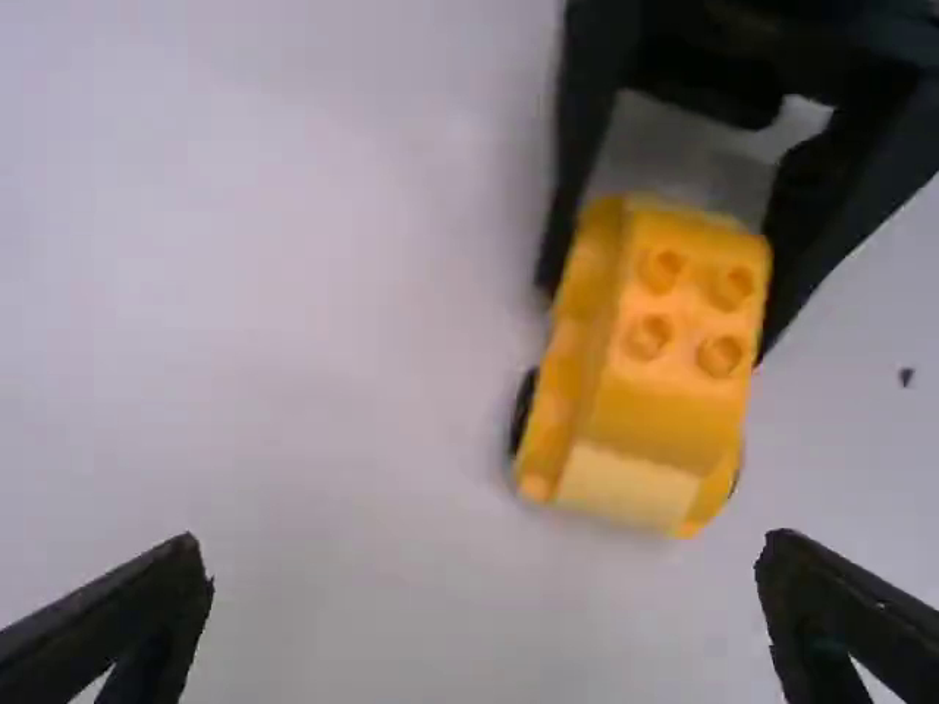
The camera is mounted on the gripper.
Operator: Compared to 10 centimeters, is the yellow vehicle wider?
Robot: no
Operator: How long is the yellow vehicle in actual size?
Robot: approximately 8.4 centimeters
